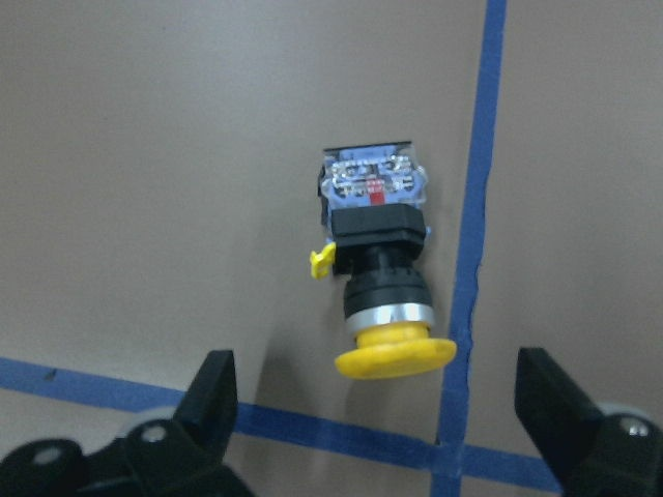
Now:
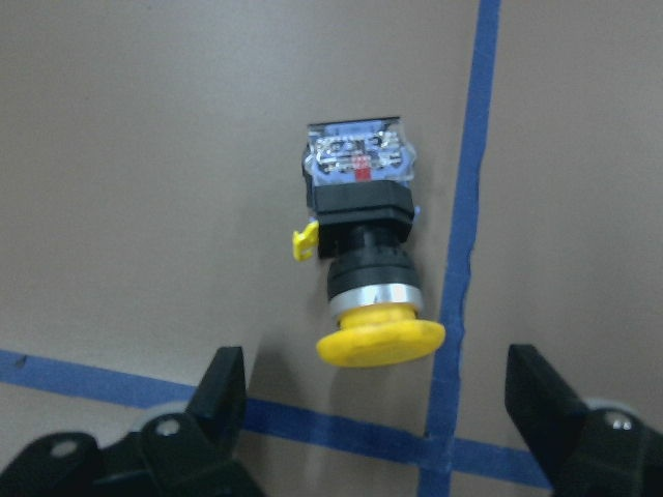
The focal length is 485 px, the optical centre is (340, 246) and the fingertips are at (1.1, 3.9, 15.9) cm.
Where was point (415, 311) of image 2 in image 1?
[428, 328]
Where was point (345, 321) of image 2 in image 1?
[362, 338]
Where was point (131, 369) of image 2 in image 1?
[157, 381]
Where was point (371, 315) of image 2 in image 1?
[387, 333]
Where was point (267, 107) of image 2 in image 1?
[281, 127]
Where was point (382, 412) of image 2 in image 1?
[395, 421]
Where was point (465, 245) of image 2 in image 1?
[473, 261]
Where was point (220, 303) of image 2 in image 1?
[238, 318]
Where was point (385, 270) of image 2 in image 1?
[400, 290]
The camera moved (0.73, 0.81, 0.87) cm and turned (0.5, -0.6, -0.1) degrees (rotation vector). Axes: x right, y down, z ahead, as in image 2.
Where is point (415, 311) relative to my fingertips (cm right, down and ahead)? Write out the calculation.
In image 1: (428, 328)
Lens distortion: small
Corrected for the turn = (428, 328) rotated by (-0.5, 0.6, 0.1) degrees = (433, 333)
Disparity in y = 333 - 311 = 22 px
Pixels from centre = 333 - 246 = 87 px
Depth = (focal length * move down - pixels from centre * move ahead) / disparity = (485 * 0.81 - 87 * 0.87) / 22 = (392.85 - 75.69) / 22 = 317.16 / 22 = 14.4 cm
Right of the camera = (x - centre x) * depth / focal length = (415 - 340) * 14.4 / 485 = 2.2 cm
Down from the camera = (y - centre y) * depth / focal length = (311 - 246) * 14.4 / 485 = 1.9 cm
Offset = (right, down, depth) - fingertips = (2.2, 1.9, 14.4) - (1.1, 3.9, 15.9) = (1.1, -2.0, -1.5) cm
Would the fingertips close on that exact spot? no
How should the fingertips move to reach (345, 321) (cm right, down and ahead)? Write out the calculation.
In image 1: (362, 338)
Lens distortion: small
Corrected for the turn = (362, 338) rotated by (-0.5, 0.6, 0.1) degrees = (367, 342)
Disparity in x = 367 - 345 = 22 px
Pixels from centre = 367 - 340 = 27 px
Depth = (focal length * move right - pixels from centre * move ahead) / disparity = (485 * 0.73 - 27 * 0.87) / 22 = (354.05 - 23.49) / 22 = 330.56 / 22 = 15.0 cm
Right of the camera = (x - centre x) * depth / focal length = (345 - 340) * 15.0 / 485 = 0.2 cm
Down from the camera = (y - centre y) * depth / focal length = (321 - 246) * 15.0 / 485 = 2.3 cm
Offset = (right, down, depth) - fingertips = (0.2, 2.3, 15.0) - (1.1, 3.9, 15.9) = (-0.9, -1.6, -0.9) cm
Would the fingertips close on that exact spot? maybe
